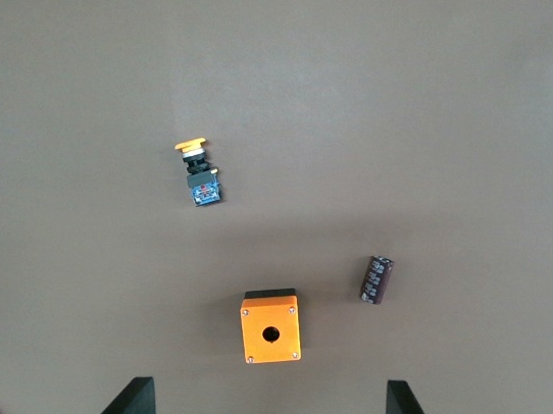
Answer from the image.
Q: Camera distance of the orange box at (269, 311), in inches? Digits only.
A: 19.5
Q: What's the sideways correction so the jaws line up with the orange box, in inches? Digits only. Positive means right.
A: -1.0
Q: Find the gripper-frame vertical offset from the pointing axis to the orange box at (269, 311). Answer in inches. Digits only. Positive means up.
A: -2.4
